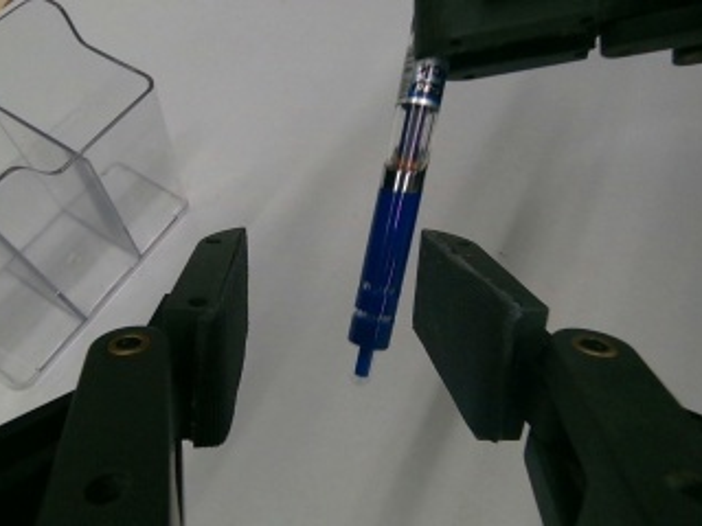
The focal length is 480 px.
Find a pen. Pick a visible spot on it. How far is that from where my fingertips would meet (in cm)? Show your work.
Where the fingertips would meet: pixel (343, 271), depth ≈ 11.2 cm
Pen: pixel (391, 239), depth ≈ 12.7 cm
Ahead = object depth - fingertip depth = 12.7 - 11.2 = 1.5 cm
Right of the fingertips ≈ 1.4 cm
Down from the fingertips ≈ -0.8 cm
Distance = sqrt(ahead^2 + right^2 + down^2) = sqrt(1.5^2 + 1.4^2 + (-0.8)^2) = 2.2 cm
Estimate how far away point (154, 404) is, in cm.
6.1
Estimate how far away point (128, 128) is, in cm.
19.1
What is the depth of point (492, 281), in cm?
8.4
